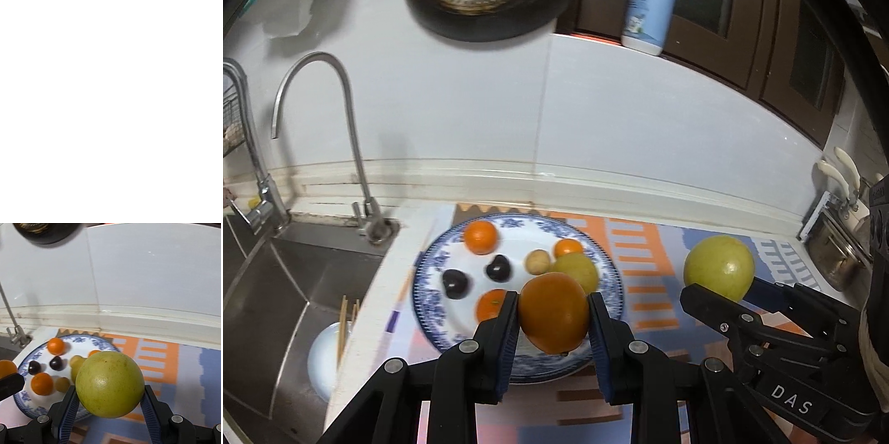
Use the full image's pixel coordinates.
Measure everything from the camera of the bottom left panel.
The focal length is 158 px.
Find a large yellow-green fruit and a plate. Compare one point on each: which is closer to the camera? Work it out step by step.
Large yellow-green fruit: at (109, 384), depth ~ 8.8 cm
Plate: at (25, 397), depth ~ 23.9 cm
Comparison: 8.8 < 23.9
Answer: large yellow-green fruit
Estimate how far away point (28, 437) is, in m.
0.058
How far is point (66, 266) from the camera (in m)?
0.324
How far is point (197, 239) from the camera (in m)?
0.199
